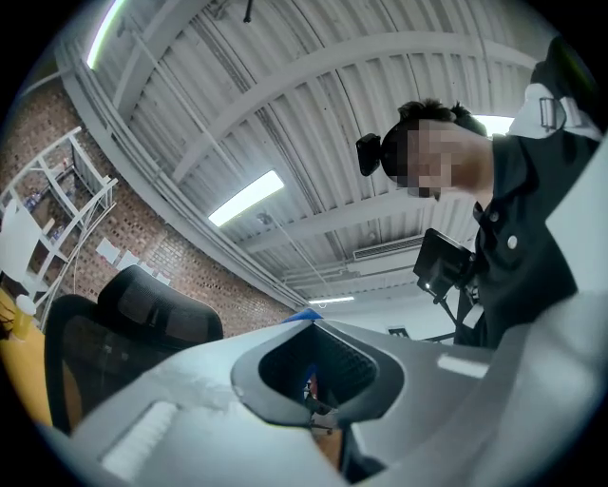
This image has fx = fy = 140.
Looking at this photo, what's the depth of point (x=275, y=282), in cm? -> 317 cm
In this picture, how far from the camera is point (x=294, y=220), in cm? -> 229 cm
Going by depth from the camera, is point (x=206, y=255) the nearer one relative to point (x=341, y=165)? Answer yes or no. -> no
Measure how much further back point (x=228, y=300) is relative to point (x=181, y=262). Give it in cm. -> 59 cm
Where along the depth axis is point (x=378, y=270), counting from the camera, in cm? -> 249 cm
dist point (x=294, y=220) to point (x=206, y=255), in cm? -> 171 cm
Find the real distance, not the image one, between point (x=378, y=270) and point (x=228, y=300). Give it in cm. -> 288 cm
